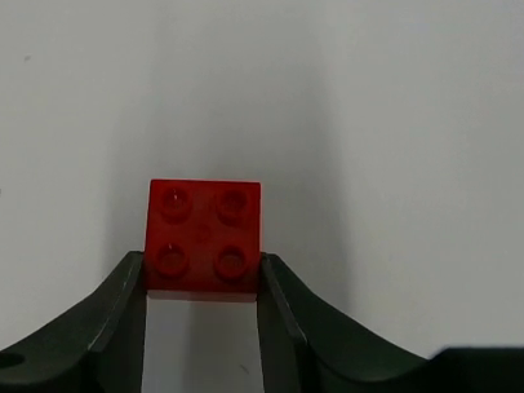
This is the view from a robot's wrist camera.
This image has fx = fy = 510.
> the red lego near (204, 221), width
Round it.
about 3 centimeters
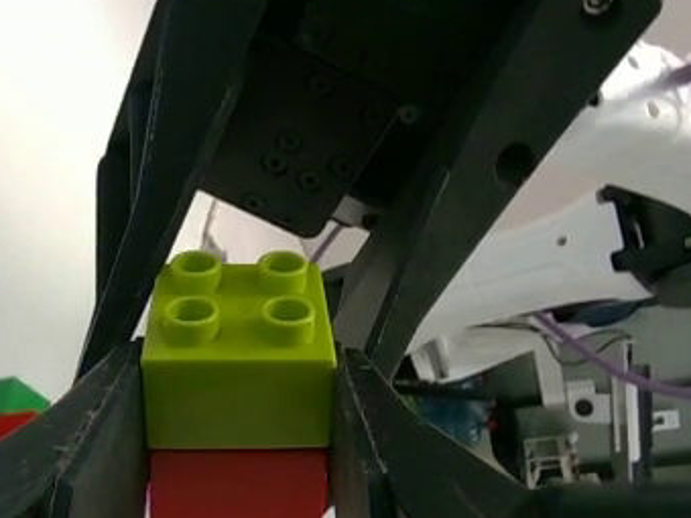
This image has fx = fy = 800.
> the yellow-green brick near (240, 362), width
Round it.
about 3 centimeters
